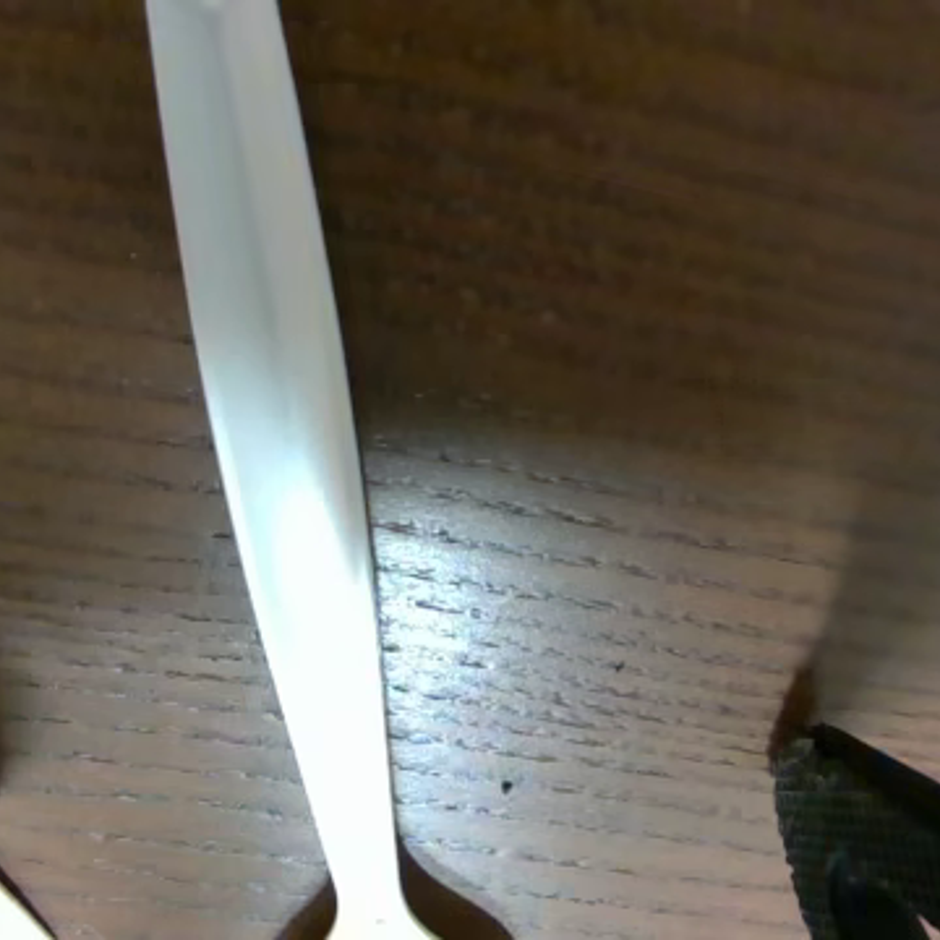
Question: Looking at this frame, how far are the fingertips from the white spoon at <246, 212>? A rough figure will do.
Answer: Roughly 0.06 m.

